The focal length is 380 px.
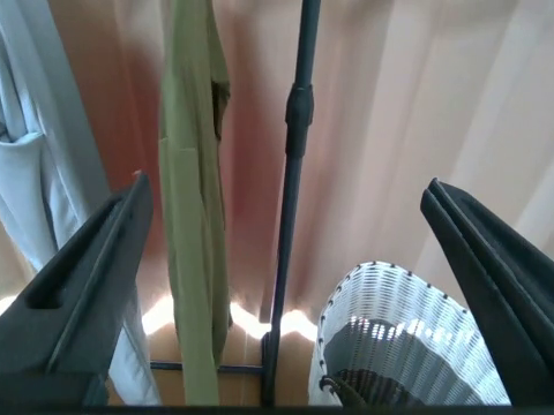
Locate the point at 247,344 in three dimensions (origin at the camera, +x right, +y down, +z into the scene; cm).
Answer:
(-8.7, 40.6, 111.0)

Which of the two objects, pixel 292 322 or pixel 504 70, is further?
pixel 292 322

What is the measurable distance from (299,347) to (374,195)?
0.529m

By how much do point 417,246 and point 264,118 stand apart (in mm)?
531

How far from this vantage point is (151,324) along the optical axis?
45.25 inches

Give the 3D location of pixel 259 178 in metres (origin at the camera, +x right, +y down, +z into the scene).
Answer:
(-0.040, -0.064, 0.844)

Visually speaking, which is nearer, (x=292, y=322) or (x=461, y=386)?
(x=461, y=386)

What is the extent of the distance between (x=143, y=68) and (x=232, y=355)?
0.797 metres

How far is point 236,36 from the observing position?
664 mm

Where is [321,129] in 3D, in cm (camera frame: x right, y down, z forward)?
(9.0, -15.8, 77.5)

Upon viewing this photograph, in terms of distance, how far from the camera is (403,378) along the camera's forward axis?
892mm

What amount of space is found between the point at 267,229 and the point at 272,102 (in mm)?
335

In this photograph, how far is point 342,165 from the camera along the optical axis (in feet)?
2.725

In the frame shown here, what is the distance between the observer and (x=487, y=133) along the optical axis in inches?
30.58

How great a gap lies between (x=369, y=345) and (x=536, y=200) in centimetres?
50.9

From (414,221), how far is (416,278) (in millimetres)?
205

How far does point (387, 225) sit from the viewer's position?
3.096 ft

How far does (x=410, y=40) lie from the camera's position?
2.186 feet

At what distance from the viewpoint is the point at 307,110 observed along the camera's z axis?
406 mm

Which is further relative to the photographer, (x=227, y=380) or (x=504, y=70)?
(x=227, y=380)

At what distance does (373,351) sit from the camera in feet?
2.924
